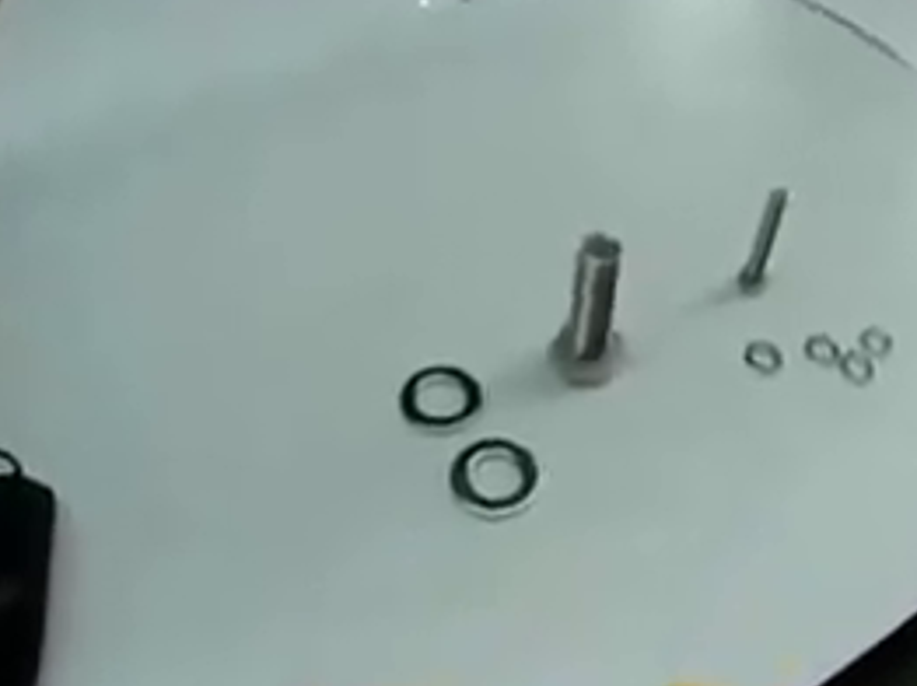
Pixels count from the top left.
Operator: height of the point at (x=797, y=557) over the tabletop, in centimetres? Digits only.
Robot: 0
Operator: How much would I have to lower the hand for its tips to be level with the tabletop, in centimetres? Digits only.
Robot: 13
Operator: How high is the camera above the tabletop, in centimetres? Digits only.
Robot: 26
